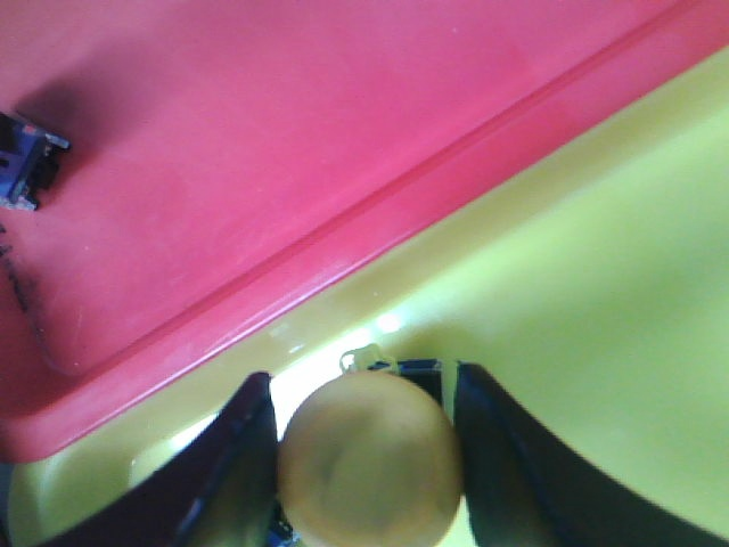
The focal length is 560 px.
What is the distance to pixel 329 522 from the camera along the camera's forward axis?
4.03 inches

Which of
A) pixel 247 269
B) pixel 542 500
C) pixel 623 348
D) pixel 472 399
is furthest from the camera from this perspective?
pixel 247 269

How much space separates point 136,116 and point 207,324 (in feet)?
0.307

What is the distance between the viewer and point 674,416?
16.7 cm

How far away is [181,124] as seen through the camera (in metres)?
0.207

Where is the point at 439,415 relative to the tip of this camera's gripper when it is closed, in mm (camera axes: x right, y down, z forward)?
(13, -2, -9)

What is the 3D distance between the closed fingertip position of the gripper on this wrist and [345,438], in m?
0.012

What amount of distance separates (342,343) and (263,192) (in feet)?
0.199

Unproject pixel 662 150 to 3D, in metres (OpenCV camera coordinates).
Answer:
(0.091, -0.034, 0.174)

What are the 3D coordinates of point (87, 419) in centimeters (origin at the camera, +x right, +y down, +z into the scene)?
(-8.6, 4.8, 17.2)

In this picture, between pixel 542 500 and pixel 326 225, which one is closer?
pixel 542 500

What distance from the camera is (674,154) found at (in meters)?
0.173

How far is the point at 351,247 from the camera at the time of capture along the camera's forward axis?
16.0 centimetres

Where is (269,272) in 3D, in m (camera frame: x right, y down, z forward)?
(-0.029, 0.003, 0.164)

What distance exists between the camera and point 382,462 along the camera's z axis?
0.342ft

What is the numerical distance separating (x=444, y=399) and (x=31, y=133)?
176mm

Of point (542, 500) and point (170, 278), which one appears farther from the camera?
point (170, 278)

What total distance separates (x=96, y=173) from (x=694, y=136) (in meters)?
0.206

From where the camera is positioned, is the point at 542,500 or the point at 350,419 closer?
the point at 542,500

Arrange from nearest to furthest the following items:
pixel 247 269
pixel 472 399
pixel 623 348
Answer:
pixel 472 399, pixel 623 348, pixel 247 269

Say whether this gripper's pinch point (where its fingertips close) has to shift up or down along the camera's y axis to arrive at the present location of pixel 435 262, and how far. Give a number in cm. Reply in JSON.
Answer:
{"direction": "up", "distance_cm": 3.1}

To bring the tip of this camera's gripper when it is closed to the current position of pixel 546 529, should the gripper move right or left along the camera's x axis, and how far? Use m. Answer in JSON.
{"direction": "right", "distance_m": 0.019}

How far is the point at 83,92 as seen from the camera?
0.216 m

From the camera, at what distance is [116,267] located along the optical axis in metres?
0.206

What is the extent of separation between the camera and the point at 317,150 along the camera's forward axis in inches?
7.72

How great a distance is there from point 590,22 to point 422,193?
8.4cm
